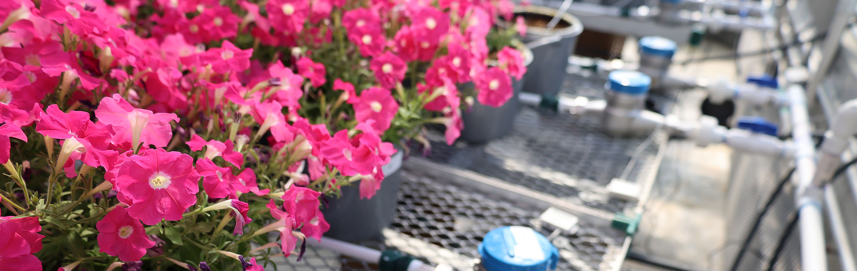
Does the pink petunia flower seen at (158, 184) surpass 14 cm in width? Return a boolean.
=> false
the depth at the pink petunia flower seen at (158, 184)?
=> 56.9 cm
